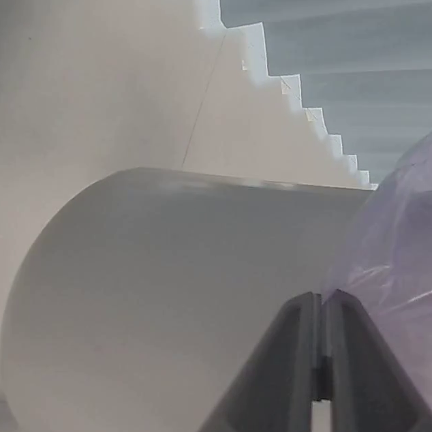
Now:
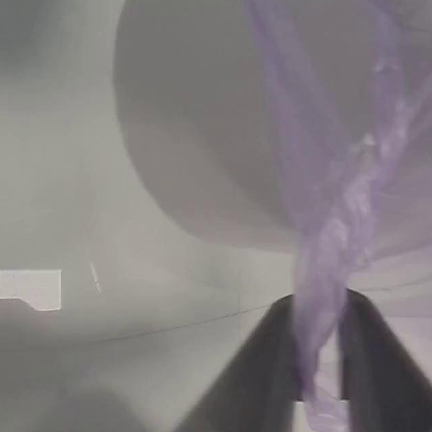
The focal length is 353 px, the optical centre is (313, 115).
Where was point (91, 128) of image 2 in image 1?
[9, 192]
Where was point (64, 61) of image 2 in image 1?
out of view
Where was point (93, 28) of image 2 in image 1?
[33, 86]
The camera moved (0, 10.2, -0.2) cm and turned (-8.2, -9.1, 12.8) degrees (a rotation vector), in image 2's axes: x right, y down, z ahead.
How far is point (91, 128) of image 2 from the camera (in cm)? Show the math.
Match in image 1: (9, 192)
Lens distortion: too large to triangulate
Depth by eye ≈ 43.6 cm
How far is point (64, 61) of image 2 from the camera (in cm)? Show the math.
Match in image 1: out of view, so can't triangulate
Depth by eye ≈ 41.2 cm
